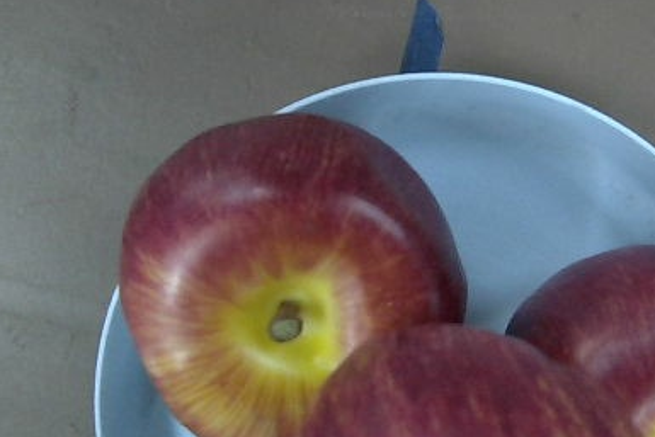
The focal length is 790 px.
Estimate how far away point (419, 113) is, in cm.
21.2
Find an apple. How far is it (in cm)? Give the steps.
Position in the image: (286, 240)
Edge pixels: (147, 366), (409, 165)
Size in the image = √((409 − 147)² + (366 − 165)²) = 330 px
Actual size ≈ 7.0 cm
Distance from the camera = focal length × actual size ÷ size in the image = 790 × 7.0 ÷ 330 = 16.8 cm
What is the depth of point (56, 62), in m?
0.222
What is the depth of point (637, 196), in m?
0.220
